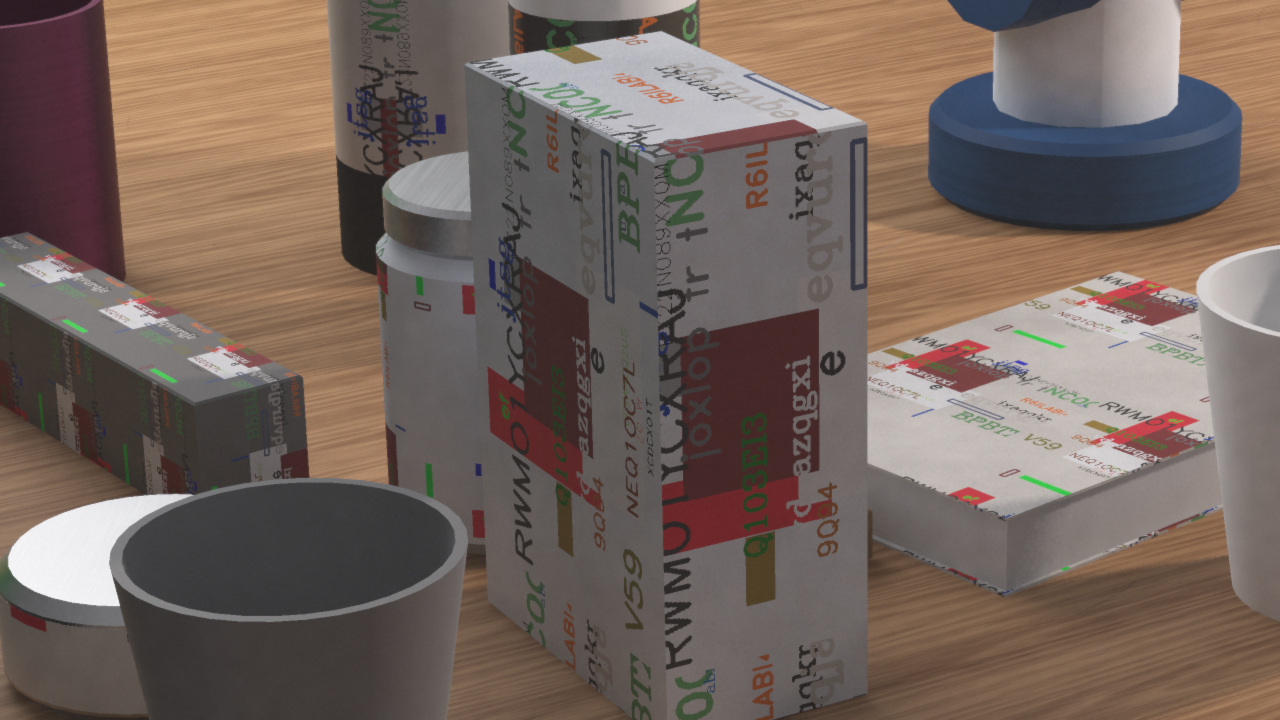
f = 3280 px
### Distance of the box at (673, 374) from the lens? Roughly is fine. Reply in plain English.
Along the camera's viewing axis, the box at (673, 374) is 83 cm out.

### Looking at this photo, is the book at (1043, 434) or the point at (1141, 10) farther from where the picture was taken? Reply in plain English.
Given the book at (1043, 434) and the point at (1141, 10), the farther one from the lens is the point at (1141, 10).

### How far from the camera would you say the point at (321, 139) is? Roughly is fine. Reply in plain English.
Along the camera's viewing axis, the point at (321, 139) is 140 cm out.

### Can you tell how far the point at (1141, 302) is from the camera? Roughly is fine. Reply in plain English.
The point at (1141, 302) is at a depth of 111 cm.

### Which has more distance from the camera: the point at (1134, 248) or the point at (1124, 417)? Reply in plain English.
Depth comparison of the point at (1124, 417) and the point at (1134, 248): the farther is the point at (1134, 248).

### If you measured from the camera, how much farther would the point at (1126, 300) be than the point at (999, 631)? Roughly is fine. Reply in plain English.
The distance from the camera to the point at (1126, 300) exceeds that to the point at (999, 631) by 18 cm.

